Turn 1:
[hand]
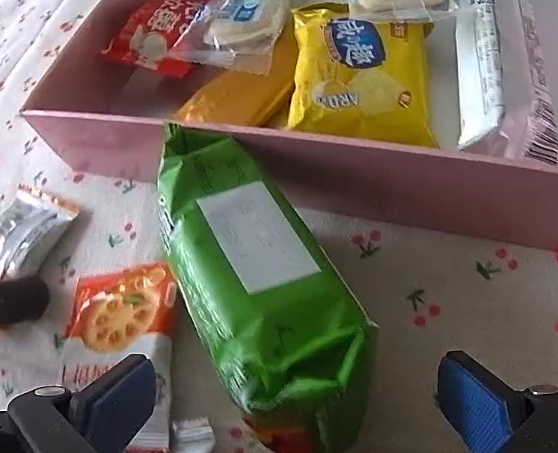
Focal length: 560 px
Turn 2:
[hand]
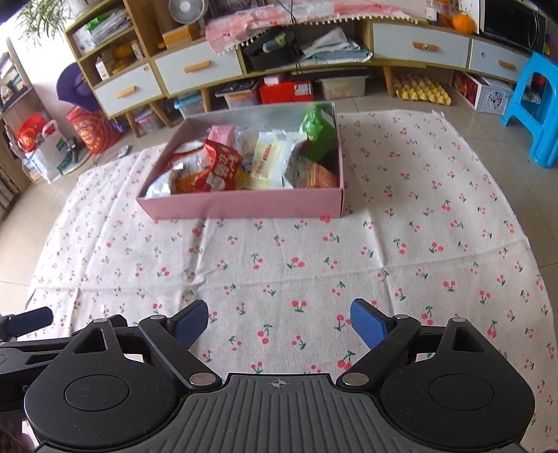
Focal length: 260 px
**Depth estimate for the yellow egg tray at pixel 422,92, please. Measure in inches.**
37.8

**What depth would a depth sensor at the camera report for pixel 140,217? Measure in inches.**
13.6

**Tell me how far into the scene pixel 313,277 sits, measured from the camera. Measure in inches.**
9.9

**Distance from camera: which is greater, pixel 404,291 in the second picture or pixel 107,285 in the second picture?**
pixel 107,285 in the second picture

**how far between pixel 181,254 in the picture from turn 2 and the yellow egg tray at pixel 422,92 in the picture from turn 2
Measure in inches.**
49.7

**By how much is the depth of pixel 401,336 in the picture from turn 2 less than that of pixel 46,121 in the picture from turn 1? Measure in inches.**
6.2

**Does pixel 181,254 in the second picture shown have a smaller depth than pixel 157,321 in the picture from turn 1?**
nope

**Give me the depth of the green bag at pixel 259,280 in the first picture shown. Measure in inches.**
5.2

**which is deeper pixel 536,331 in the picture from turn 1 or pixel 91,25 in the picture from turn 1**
pixel 91,25 in the picture from turn 1

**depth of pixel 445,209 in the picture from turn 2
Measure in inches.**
10.5

